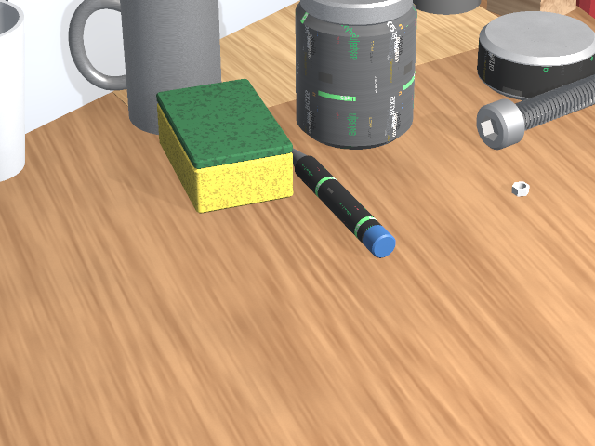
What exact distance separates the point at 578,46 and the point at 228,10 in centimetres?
26.8

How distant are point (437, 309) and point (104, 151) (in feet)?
0.90

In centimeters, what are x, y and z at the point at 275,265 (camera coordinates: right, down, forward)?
(-1.3, 2.5, 85.3)

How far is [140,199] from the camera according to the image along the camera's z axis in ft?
3.00

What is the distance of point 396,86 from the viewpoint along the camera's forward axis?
3.105ft

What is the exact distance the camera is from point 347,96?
94.0 cm

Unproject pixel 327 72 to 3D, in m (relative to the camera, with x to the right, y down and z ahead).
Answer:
(0.019, -0.097, 0.936)

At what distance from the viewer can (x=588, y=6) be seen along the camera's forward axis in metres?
2.95

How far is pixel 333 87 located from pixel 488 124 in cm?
11.0

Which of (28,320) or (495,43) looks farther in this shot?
(495,43)

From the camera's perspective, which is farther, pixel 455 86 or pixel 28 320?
pixel 455 86

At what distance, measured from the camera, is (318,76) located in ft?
3.09

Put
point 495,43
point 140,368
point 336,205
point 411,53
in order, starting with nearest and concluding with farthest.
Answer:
point 140,368, point 336,205, point 411,53, point 495,43

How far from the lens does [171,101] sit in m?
0.94

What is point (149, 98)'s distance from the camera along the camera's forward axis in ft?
3.19

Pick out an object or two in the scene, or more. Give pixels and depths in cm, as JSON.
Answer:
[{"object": "mug", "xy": [154, 50], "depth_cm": 95.1}, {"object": "nut", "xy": [520, 189], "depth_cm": 91.3}]

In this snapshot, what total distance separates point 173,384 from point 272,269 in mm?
117

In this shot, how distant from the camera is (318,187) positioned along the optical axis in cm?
90.4
